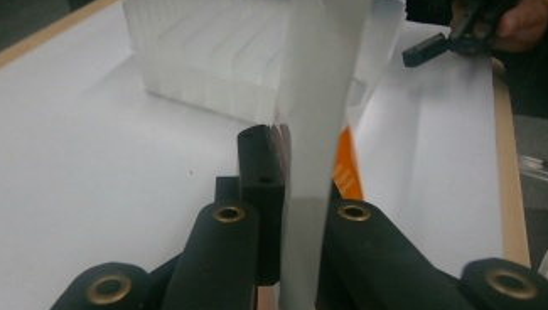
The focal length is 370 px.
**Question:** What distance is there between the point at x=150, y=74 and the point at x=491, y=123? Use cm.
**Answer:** around 34.0 centimeters

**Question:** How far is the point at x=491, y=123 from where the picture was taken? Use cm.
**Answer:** around 38.2 centimeters

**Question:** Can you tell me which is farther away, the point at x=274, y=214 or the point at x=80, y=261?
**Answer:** the point at x=80, y=261

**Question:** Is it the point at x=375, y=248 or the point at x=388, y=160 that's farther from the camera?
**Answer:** the point at x=388, y=160

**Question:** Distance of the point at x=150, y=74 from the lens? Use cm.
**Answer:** around 34.7 centimeters

